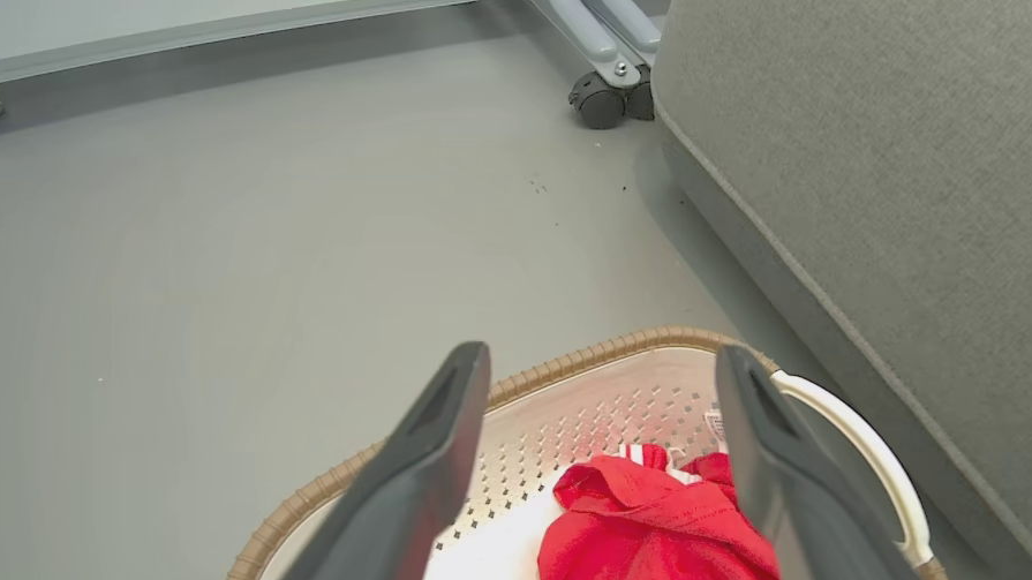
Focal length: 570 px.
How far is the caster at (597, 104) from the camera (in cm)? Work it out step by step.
Physical size ≈ 6.2 cm
Opposite edges: (576, 83), (617, 123)
Size in pixels = √((617 − 576)² + (123 − 83)²) = 57 px
Distance = focal length × physical size / size in pixels = 570 × 6.2 / 57 = 62.0 cm
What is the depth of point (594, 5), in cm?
66.6
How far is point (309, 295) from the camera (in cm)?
46.6
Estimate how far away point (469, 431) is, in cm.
9.0
